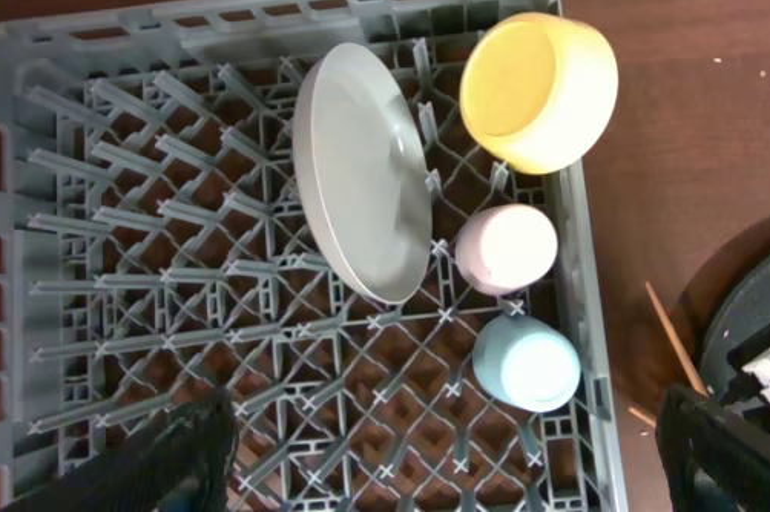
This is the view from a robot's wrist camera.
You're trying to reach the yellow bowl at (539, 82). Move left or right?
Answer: right
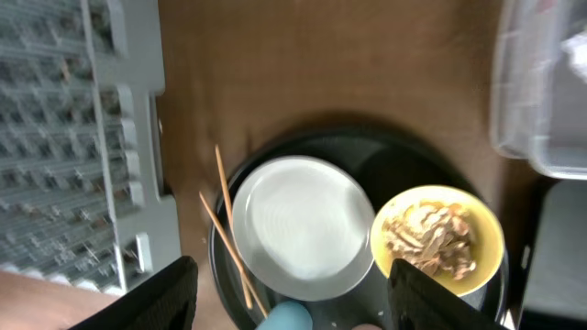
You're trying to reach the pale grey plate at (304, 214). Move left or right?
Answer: right
